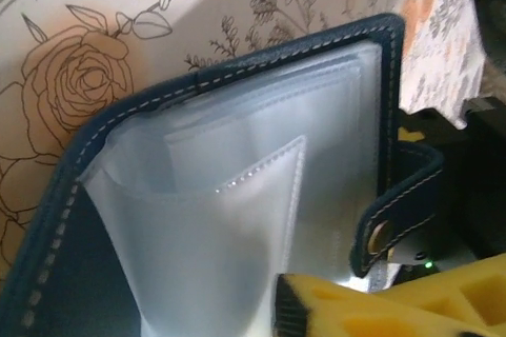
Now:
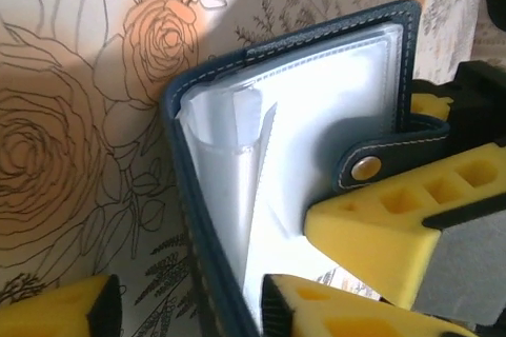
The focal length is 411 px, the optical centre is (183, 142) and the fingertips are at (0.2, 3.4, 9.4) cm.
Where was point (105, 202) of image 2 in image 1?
[8, 275]
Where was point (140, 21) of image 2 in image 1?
[46, 63]
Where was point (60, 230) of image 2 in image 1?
out of view
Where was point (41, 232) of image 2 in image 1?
out of view
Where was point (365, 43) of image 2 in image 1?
[338, 68]
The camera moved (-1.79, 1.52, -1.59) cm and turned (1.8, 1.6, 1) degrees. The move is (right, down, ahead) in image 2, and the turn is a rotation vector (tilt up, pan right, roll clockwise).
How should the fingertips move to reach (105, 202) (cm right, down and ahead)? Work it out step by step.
In image 1: (8, 275)
Lens distortion: small
With the camera's turn undone = (8, 275) rotated by (-1.8, -1.6, -1) degrees = (-5, 294)
Disparity in x = -5 - 105 = -110 px
Pixels from centre = -5 - 183 = -188 px
Depth = (focal length * move right - pixels from centre * move ahead) / disparity = (411 * (-1.79) - (-188) * (-1.59)) / (-110) = (-735.69 - 298.92) / (-110) = -1034.61 / (-110) = 9.4 cm
Right of the camera = (x - centre x) * depth / focal length = (105 - 183) * 9.4 / 411 = -1.8 cm
Down from the camera = (y - centre y) * depth / focal length = (202 - 142) * 9.4 / 411 = 1.4 cm
Offset = (right, down, depth) - fingertips = (-1.8, 1.4, 9.4) - (0.2, 3.4, 9.4) = (-2.0, -2.0, 0.0) cm
Would the fingertips close on that exact spot? no
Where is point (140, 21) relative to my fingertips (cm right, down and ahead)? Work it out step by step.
In image 1: (46, 63)
Lens distortion: small
With the camera's turn undone = (46, 63) rotated by (-1.8, -1.6, -1) degrees = (33, 78)
Disparity in x = 33 - 140 = -107 px
Pixels from centre = 33 - 183 = -150 px
Depth = (focal length * move right - pixels from centre * move ahead) / disparity = (411 * (-1.79) - (-150) * (-1.59)) / (-107) = (-735.69 - 238.5) / (-107) = -974.19 / (-107) = 9.1 cm
Right of the camera = (x - centre x) * depth / focal length = (140 - 183) * 9.1 / 411 = -1.0 cm
Down from the camera = (y - centre y) * depth / focal length = (21 - 142) * 9.1 / 411 = -2.7 cm
Offset = (right, down, depth) - fingertips = (-1.0, -2.7, 9.1) - (0.2, 3.4, 9.4) = (-1.2, -6.1, -0.3) cm
Would the fingertips close on that exact spot? no
